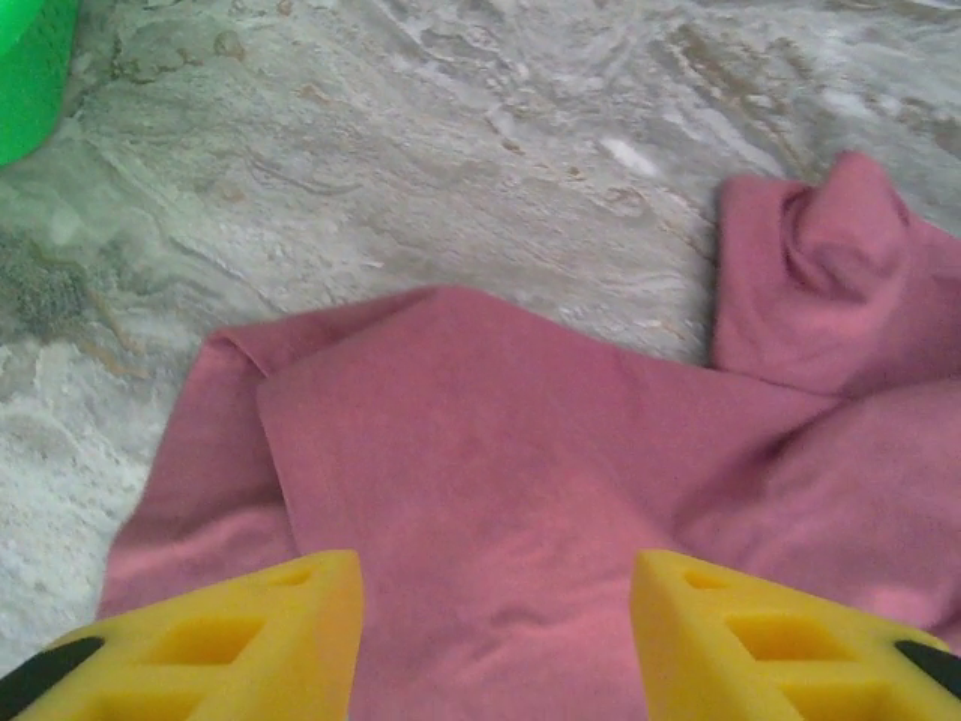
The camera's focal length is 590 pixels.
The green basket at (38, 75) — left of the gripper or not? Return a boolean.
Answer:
True
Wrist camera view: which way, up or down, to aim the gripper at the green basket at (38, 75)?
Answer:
Up
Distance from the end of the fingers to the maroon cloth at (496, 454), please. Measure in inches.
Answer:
~6.1 inches
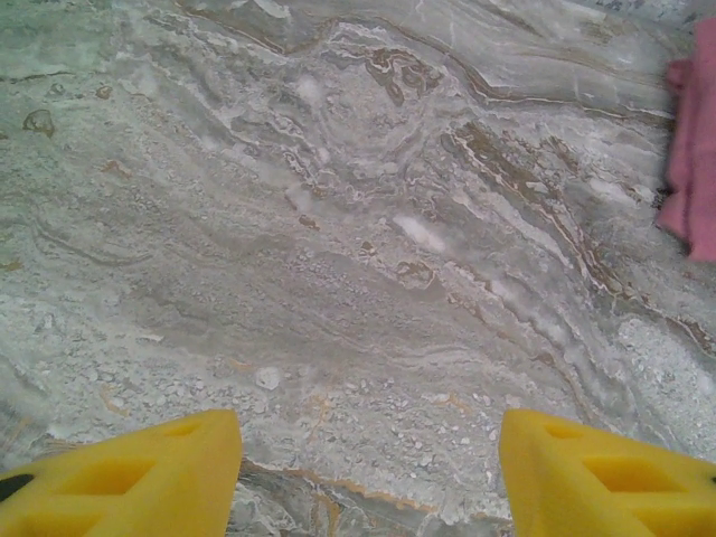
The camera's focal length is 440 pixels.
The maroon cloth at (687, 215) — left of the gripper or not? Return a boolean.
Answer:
False
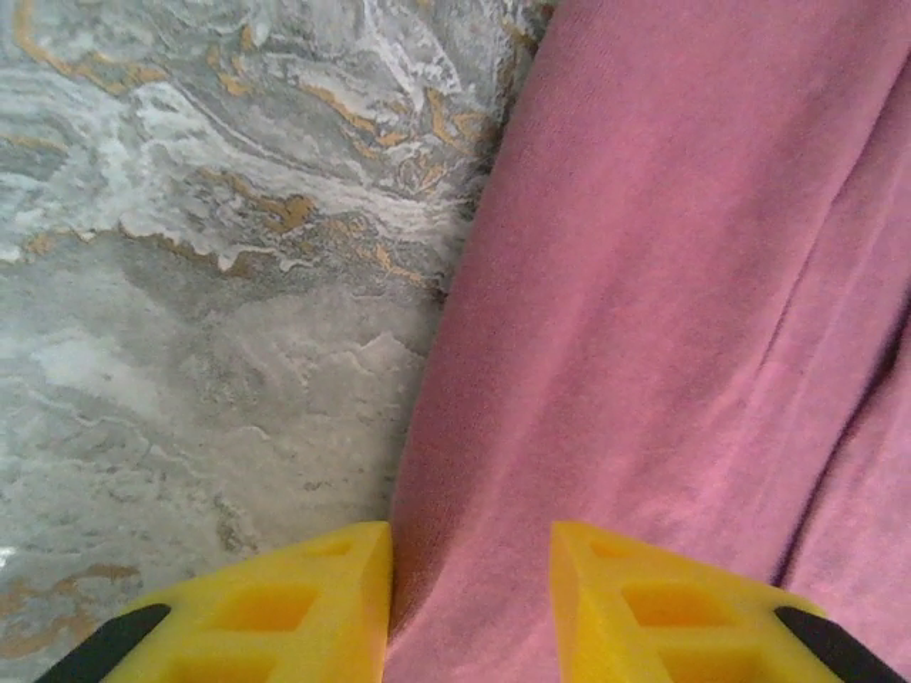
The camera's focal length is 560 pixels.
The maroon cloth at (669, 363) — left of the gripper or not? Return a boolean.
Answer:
False
